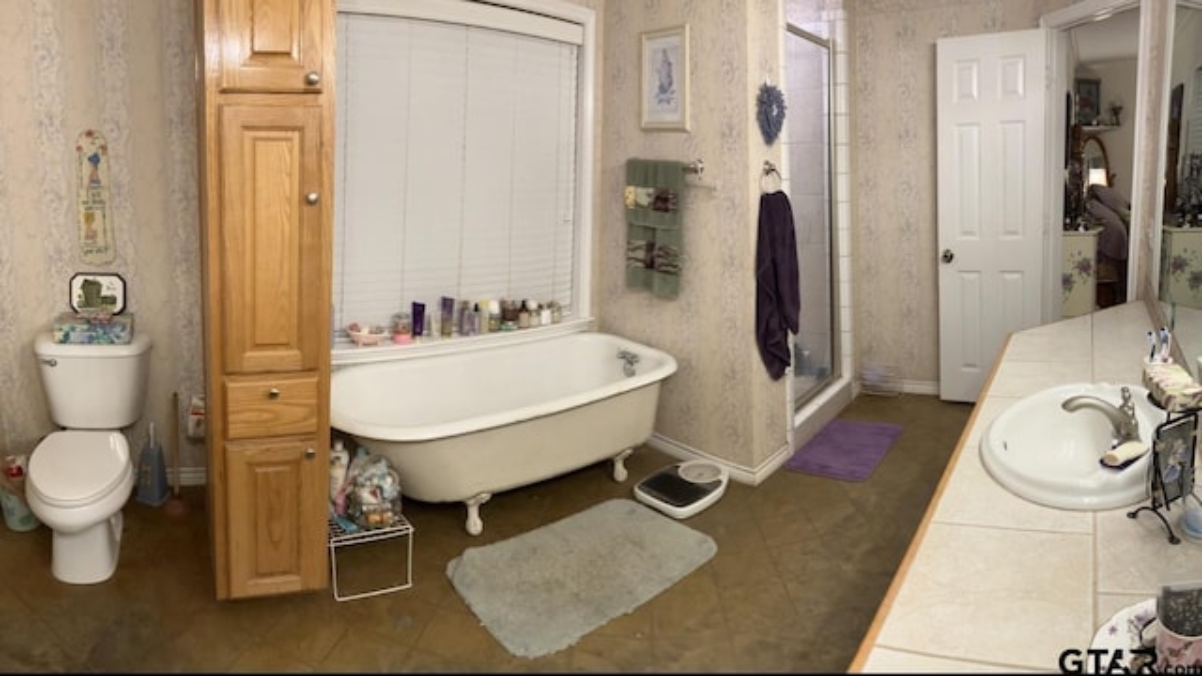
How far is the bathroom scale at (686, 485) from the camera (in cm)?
354.1
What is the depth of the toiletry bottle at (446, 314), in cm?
384.0
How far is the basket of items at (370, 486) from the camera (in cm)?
295.9
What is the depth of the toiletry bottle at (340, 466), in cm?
297.1
